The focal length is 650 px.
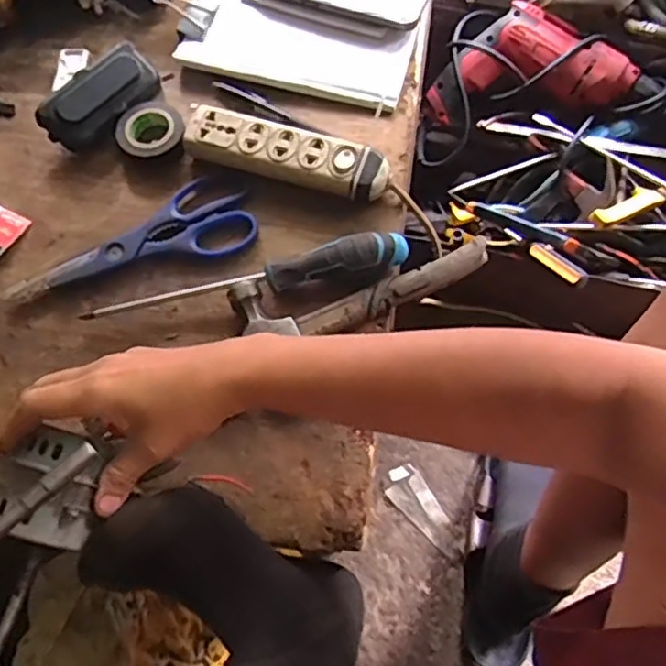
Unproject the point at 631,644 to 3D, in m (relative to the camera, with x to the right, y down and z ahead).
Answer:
(0.208, 0.214, 0.446)

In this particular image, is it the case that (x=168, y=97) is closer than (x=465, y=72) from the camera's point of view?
Yes

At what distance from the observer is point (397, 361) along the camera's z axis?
1.223 feet

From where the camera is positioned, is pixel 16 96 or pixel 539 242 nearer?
pixel 16 96

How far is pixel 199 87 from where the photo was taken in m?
0.609

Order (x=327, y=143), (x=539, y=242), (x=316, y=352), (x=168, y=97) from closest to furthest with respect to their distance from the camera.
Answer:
(x=316, y=352)
(x=327, y=143)
(x=168, y=97)
(x=539, y=242)

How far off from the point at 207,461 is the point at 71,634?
24.1 cm

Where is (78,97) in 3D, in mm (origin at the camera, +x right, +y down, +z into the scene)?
(-214, -202, 564)

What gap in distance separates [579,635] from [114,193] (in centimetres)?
51.9

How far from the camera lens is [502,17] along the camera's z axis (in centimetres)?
74.2

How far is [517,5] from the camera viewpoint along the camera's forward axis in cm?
73.5

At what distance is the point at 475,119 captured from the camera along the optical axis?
79.7 cm

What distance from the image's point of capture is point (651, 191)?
28.19 inches

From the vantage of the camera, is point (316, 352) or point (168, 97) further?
point (168, 97)

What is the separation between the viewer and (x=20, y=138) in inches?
23.87

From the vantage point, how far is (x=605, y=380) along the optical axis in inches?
12.69

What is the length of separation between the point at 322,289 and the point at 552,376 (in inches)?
9.43

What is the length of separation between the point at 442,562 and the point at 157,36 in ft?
2.114

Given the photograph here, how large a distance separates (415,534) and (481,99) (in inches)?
21.17

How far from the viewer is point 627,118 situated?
0.735m

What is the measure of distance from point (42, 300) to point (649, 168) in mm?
659

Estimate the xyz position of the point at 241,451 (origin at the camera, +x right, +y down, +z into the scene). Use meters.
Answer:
(-0.066, 0.087, 0.498)

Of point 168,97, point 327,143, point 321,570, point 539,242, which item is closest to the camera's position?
point 321,570
